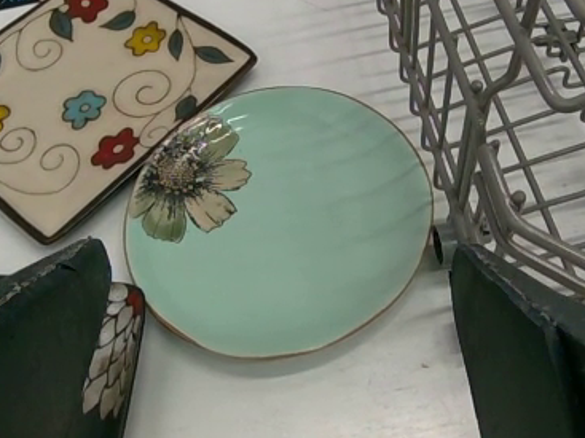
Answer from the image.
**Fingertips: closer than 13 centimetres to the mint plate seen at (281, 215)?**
no

